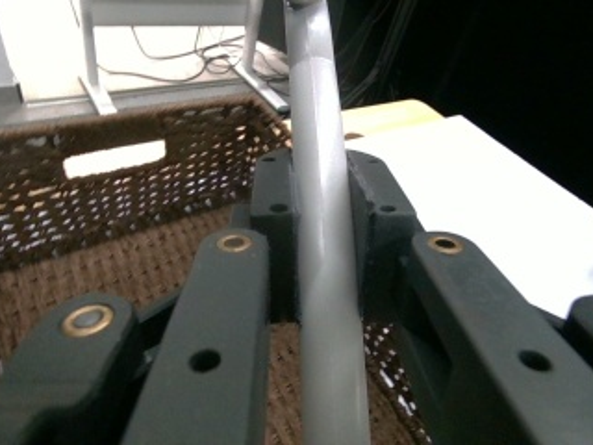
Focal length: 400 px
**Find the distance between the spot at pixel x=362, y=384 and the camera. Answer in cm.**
9.1

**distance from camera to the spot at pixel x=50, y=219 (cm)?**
33.5

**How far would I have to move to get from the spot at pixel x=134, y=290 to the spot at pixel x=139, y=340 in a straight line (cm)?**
29.8

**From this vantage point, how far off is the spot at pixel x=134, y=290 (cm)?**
33.9

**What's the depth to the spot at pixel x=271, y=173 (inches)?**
4.2

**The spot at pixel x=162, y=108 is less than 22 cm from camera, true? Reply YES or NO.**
NO

